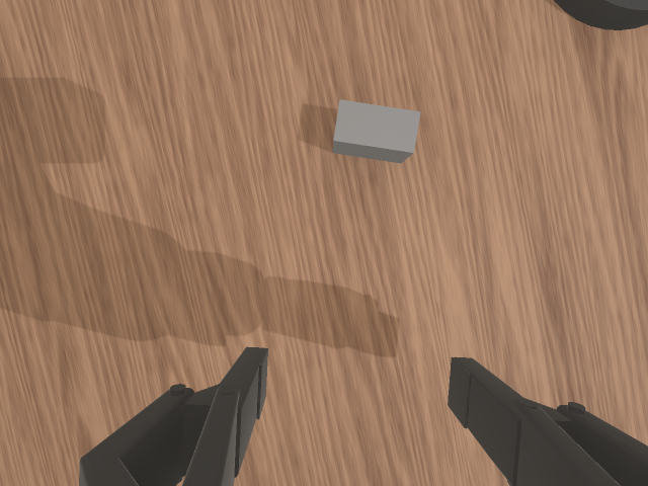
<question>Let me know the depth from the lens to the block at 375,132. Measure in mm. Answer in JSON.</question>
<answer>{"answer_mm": 159}</answer>
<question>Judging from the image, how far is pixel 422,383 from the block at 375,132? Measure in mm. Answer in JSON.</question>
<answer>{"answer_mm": 138}</answer>
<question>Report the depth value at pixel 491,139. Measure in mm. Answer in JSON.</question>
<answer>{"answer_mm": 186}</answer>
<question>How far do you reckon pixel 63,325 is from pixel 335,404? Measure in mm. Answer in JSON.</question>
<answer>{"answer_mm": 160}</answer>
